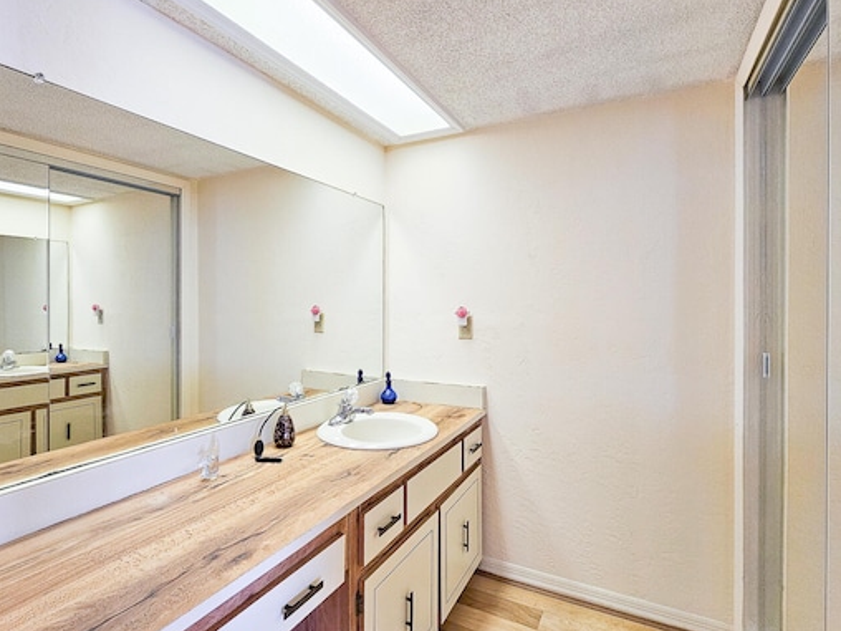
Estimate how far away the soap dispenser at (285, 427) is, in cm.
155.3
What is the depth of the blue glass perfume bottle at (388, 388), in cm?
220.5
